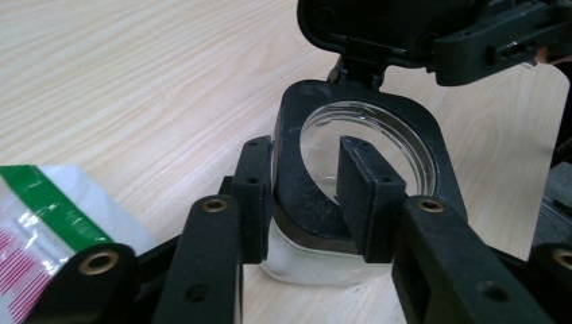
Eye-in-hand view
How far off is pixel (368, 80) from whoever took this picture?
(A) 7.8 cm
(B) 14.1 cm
B
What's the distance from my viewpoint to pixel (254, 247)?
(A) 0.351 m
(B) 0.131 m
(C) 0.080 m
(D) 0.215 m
C
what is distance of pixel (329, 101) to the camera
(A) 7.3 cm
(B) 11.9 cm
B
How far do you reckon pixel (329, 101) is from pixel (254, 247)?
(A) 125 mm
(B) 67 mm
B
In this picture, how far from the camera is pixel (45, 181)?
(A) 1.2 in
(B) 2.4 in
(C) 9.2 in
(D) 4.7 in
D
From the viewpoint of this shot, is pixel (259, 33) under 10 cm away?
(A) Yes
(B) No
B
